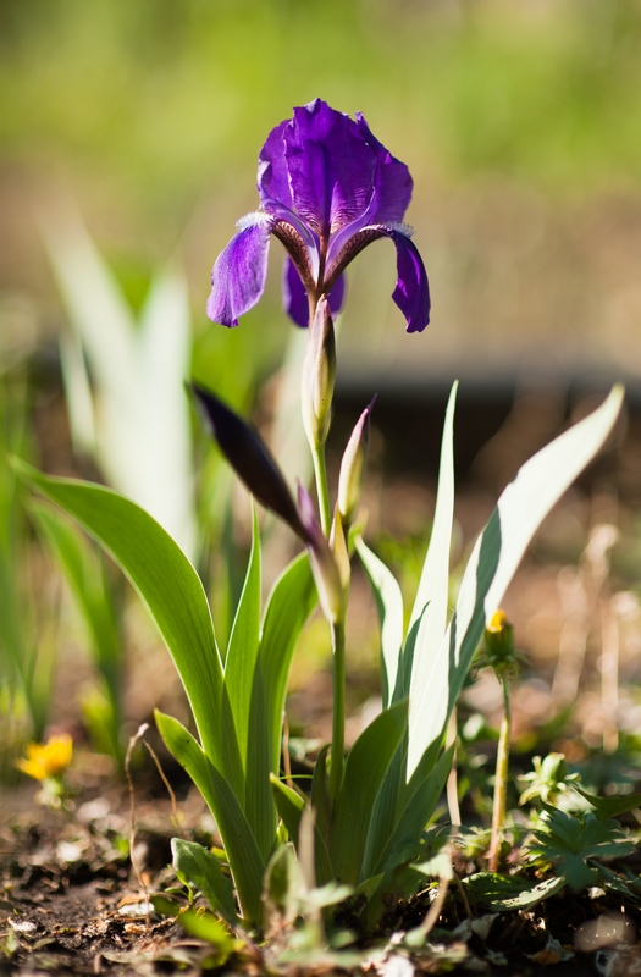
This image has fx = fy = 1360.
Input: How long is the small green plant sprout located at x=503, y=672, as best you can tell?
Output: approximately 3.3 in
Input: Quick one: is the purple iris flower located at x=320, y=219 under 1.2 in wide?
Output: no
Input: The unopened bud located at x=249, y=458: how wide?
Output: approximately 0.4 in
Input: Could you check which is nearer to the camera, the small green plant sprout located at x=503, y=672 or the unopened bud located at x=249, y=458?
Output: the unopened bud
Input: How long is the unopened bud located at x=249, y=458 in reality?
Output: approximately 2.1 in
